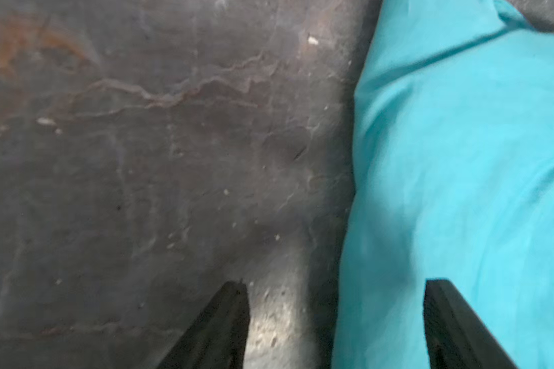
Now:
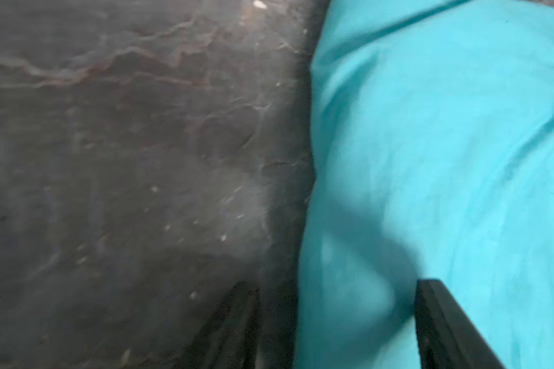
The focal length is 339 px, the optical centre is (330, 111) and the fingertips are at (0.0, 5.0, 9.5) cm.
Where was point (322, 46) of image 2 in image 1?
[365, 76]
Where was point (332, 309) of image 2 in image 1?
[368, 307]
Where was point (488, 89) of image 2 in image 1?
[514, 117]
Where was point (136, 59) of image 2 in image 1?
[217, 86]
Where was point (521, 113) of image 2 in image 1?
[547, 140]
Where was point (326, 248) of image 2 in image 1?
[364, 254]
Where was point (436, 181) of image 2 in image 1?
[464, 199]
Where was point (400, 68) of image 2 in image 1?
[432, 98]
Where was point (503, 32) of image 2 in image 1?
[530, 65]
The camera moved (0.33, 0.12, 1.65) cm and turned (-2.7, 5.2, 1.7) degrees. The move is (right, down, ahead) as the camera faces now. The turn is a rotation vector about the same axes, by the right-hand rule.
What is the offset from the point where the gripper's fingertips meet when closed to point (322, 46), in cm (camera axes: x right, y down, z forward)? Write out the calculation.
In image 1: (365, 76)
Lens distortion: small, but non-square pixels can throw off triangulation
Estimated depth ~ 9.9 cm
Right of the camera = (x - centre x) * depth / focal length = (322 - 330) * 9.9 / 339 = -0.2 cm
Down from the camera = (y - centre y) * depth / focal length = (46 - 111) * 9.9 / 339 = -1.9 cm
From the fingertips = (right, down, depth) - fingertips = (-0.2, -1.9, 9.9) - (0.0, 5.0, 9.5) = (-0.2, -6.9, 0.4) cm
Between the fingers? no
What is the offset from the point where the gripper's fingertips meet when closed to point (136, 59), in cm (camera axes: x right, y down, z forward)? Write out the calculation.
In image 1: (217, 86)
Lens distortion: small
Without the rotation = (217, 86) rotated by (2.7, -5.2, -1.7) degrees = (180, 73)
Disparity in x = 180 - 136 = 44 px
Pixels from centre = 180 - 330 = -150 px
Depth = (focal length * move right - pixels from centre * move ahead) / disparity = (339 * 0.33 - (-150) * 1.65) / 44 = (111.87 - (-247.5)) / 44 = 359.37 / 44 = 8.2 cm
Right of the camera = (x - centre x) * depth / focal length = (136 - 330) * 8.2 / 339 = -4.7 cm
Down from the camera = (y - centre y) * depth / focal length = (59 - 111) * 8.2 / 339 = -1.3 cm
From the fingertips = (right, down, depth) - fingertips = (-4.7, -1.3, 8.2) - (0.0, 5.0, 9.5) = (-4.7, -6.3, -1.3) cm
Between the fingers? no
